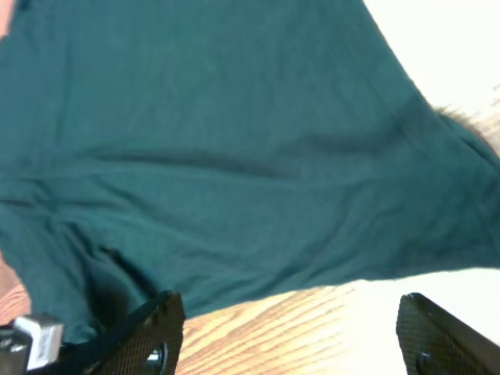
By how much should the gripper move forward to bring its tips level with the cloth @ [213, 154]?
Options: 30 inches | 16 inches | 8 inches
8 inches
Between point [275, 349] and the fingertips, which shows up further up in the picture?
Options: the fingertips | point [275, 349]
the fingertips
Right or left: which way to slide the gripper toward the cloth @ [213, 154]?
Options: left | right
left
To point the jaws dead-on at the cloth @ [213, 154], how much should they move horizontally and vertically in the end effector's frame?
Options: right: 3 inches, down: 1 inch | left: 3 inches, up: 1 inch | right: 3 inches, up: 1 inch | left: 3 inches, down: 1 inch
left: 3 inches, down: 1 inch
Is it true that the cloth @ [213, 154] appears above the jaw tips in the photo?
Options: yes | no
yes
